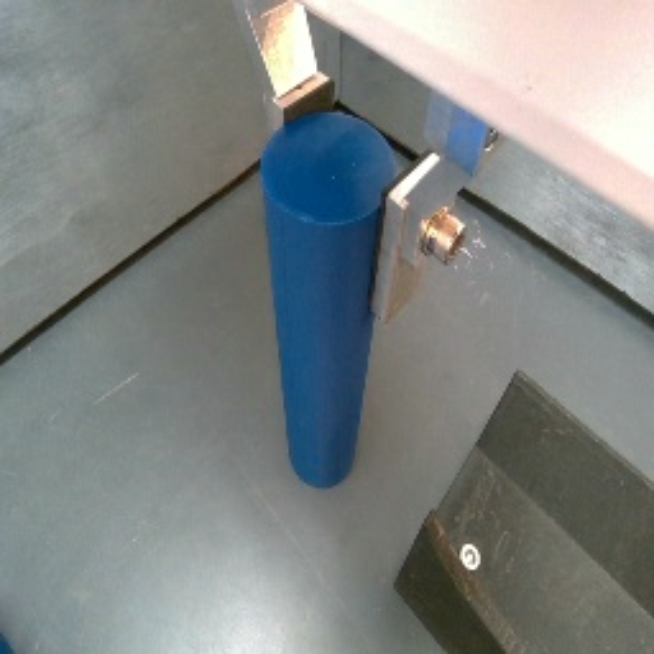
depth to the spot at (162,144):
310 mm
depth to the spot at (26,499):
224 mm
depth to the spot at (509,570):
200 mm
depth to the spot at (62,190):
276 mm
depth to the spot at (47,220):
272 mm
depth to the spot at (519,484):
219 mm
